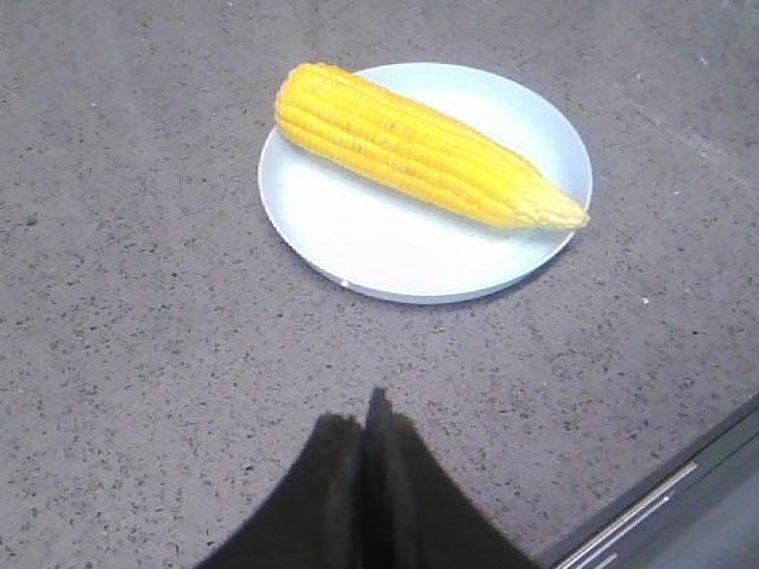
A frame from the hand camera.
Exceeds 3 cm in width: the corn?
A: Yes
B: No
A
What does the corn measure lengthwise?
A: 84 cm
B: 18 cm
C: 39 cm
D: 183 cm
B
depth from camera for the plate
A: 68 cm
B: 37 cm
B
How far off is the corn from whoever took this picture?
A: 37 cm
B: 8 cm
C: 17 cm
A
